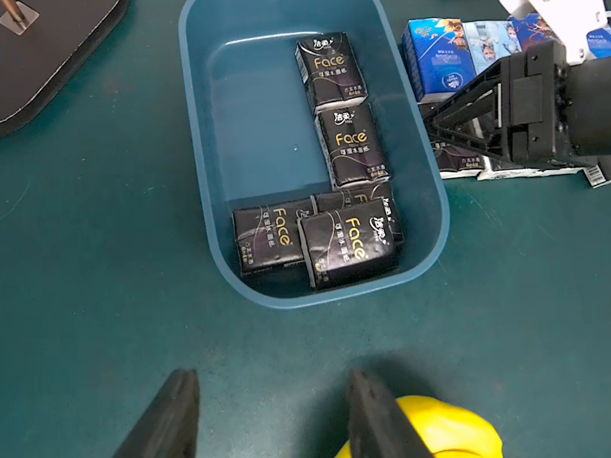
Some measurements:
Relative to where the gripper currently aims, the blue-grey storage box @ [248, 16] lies 24mm to the left and 53mm up.
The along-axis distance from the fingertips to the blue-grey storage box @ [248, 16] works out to 297mm.
